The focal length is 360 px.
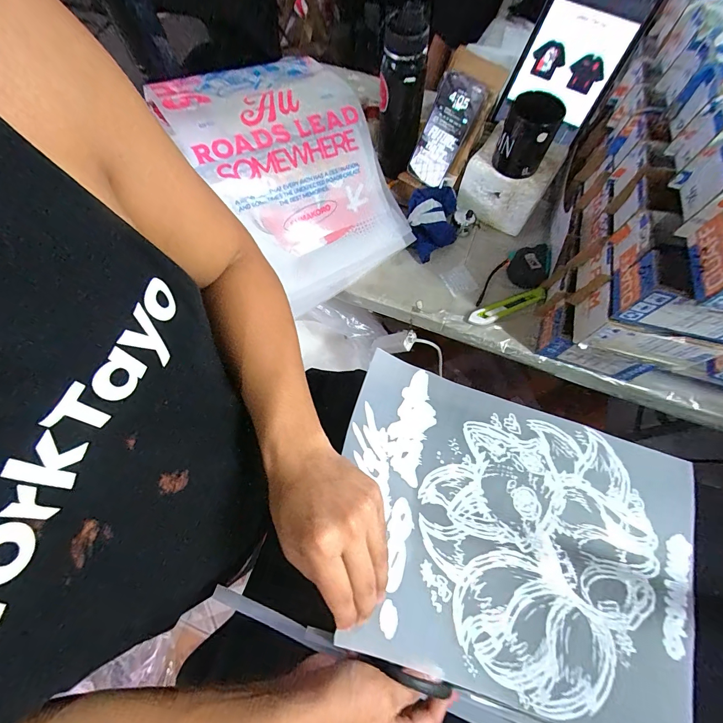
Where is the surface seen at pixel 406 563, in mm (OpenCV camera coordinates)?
(42, 191, 337)

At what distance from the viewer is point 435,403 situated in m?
0.446

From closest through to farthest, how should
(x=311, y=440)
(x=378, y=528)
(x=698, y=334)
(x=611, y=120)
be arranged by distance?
(x=378, y=528) → (x=311, y=440) → (x=698, y=334) → (x=611, y=120)

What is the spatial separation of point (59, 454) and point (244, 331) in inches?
6.16

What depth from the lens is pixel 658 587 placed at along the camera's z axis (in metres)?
0.377

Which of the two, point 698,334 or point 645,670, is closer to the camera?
point 645,670

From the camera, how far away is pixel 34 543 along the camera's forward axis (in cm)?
16.4

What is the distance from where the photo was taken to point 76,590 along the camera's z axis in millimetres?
191

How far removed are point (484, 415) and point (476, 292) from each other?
0.303 metres

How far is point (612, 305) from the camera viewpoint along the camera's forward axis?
1.571 feet

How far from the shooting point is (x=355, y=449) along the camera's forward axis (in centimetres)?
36.2

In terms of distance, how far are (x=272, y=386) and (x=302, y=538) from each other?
0.122 meters

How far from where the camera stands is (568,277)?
23.25 inches

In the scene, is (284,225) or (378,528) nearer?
(378,528)

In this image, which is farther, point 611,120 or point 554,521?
point 611,120

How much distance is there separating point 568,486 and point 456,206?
54.6cm

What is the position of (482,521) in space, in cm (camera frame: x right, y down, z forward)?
(13.4, 17.7, 39.6)

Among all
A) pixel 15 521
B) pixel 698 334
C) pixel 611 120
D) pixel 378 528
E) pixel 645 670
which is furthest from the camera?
pixel 611 120

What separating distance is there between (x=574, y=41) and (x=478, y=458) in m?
0.703

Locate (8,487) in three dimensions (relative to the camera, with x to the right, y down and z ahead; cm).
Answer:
(-15.1, 5.4, 15.2)

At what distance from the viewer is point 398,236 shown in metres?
0.677

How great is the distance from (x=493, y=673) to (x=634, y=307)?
42.4 centimetres

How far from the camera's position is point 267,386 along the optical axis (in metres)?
0.303
